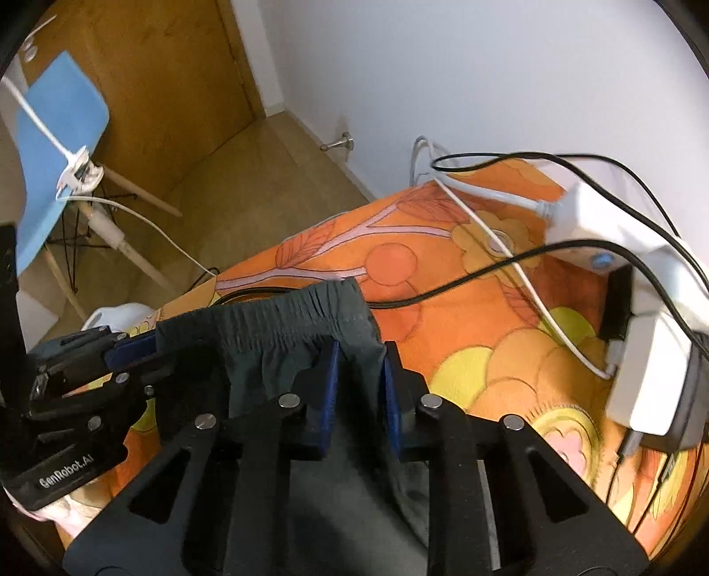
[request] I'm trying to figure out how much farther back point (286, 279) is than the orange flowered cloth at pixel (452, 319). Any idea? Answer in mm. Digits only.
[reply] 34
